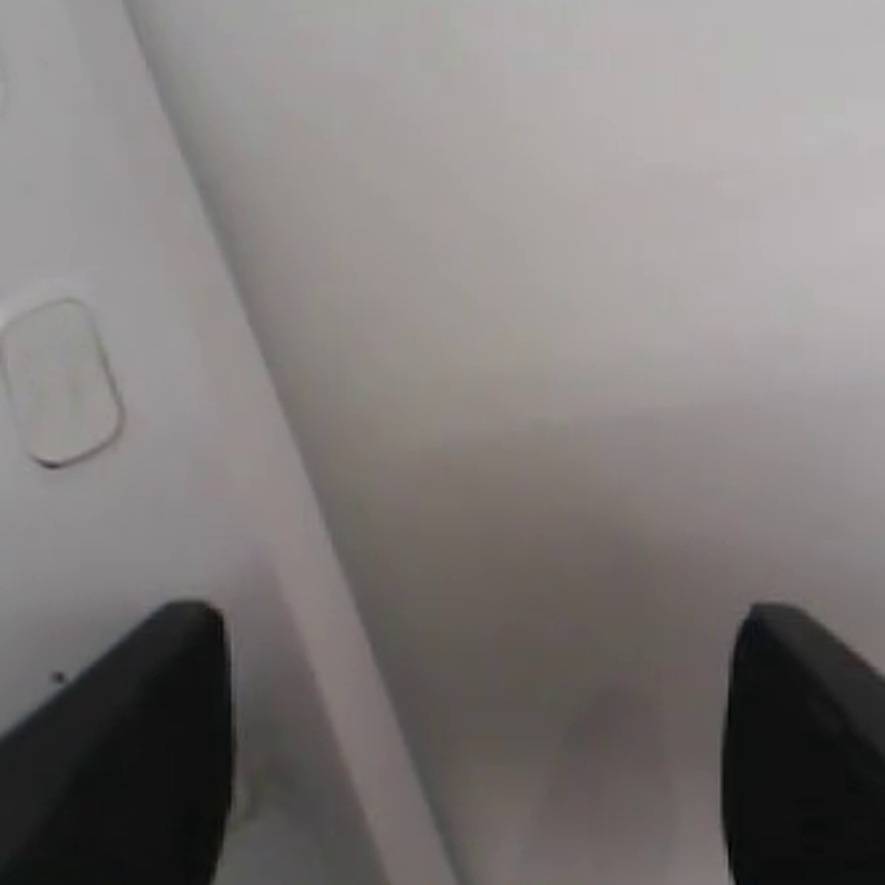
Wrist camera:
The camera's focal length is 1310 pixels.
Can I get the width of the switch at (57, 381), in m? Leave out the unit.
0.011
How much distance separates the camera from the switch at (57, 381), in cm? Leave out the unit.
14.2
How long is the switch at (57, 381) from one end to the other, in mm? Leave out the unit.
18
